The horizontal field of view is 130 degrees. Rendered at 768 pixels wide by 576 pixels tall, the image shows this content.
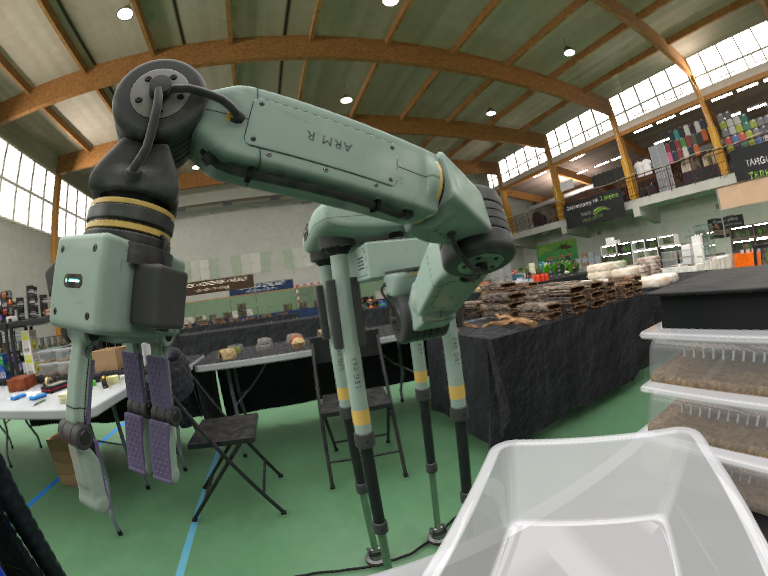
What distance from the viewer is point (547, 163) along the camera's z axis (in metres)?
18.96

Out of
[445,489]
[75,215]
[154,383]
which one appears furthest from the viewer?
[75,215]

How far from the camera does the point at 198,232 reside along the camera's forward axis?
18.71 metres

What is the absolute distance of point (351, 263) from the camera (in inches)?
34.00

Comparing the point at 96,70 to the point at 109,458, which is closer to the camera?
the point at 109,458

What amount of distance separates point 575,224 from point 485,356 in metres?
19.26

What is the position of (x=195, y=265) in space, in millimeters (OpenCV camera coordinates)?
(-11597, -1384, 18556)

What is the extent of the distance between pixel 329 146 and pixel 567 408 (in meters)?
2.19

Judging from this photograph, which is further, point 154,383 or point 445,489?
point 445,489

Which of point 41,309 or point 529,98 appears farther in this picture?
point 529,98

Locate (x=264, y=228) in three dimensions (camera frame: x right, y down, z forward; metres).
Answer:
(-7.482, -3.725, 20.044)

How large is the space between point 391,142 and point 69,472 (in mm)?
2800

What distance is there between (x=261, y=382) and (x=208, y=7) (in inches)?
399.67

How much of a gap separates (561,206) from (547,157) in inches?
131.16

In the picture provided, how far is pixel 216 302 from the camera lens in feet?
62.06

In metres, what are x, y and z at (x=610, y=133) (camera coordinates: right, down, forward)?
(12.119, -8.267, 13.927)

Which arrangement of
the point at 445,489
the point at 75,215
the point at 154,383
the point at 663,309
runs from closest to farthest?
the point at 154,383 → the point at 663,309 → the point at 445,489 → the point at 75,215

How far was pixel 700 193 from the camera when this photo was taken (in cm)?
1071.1

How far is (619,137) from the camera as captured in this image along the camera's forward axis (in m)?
13.34

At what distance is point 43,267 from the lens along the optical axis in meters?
9.34

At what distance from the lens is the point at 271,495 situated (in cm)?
159.1

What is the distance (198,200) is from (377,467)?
21617 mm

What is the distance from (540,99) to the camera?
14127 mm
